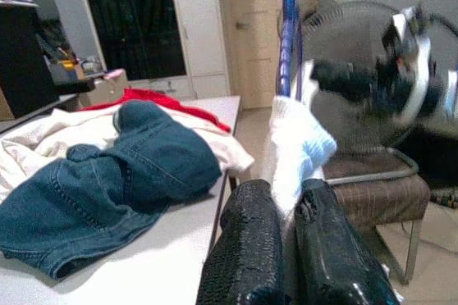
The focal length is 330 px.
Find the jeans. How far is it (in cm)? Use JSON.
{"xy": [103, 188], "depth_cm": 42.7}
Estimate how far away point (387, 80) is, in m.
0.333
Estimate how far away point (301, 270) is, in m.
0.065
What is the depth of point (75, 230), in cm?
43.0
